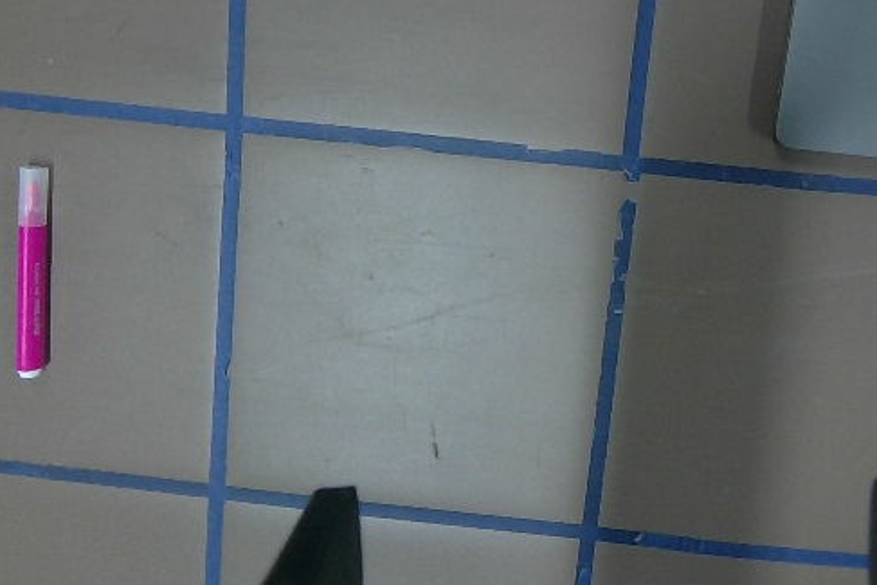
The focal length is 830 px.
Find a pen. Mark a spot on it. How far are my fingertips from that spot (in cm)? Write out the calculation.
Where the fingertips would meet: pixel (609, 500), depth ≈ 16.0 cm
Pen: pixel (33, 179), depth ≈ 51.1 cm
Ahead = object depth - fingertip depth = 51.1 - 16.0 = 35.1 cm
Right of the fingertips ≈ -32.6 cm
Down from the fingertips ≈ -7.1 cm
Straight-line distance = sqrt(ahead^2 + right^2 + down^2) = sqrt(35.1^2 + (-32.6)^2 + (-7.1)^2) = 48.4 cm
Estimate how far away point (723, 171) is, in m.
0.500
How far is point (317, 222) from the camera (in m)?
0.514
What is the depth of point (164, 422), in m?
0.537
